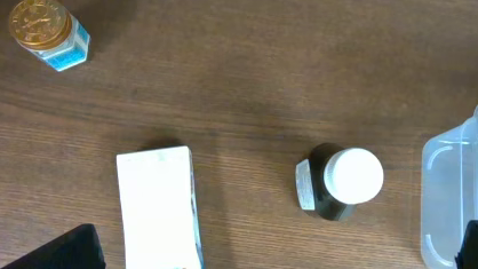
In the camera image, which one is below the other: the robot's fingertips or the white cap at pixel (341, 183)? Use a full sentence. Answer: The robot's fingertips appear below the white cap at pixel (341, 183) in the camera image.
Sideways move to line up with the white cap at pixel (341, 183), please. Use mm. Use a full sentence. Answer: Measured left/right from the fingertips, the white cap at pixel (341, 183) sits 31 millimetres right.
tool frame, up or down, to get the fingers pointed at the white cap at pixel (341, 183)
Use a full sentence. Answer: For pointing at the white cap at pixel (341, 183), the required vertical shift in the tool frame is down.
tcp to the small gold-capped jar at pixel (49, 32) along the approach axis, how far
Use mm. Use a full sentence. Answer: Only counting the approach direction, the small gold-capped jar at pixel (49, 32) is forward of the fingertip plane by 188 millimetres.
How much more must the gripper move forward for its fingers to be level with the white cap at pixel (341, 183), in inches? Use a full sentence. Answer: Along where the gripper points, the separation between its tips and the white cap at pixel (341, 183) is 3.6 inches.
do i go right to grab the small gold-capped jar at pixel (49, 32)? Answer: No.
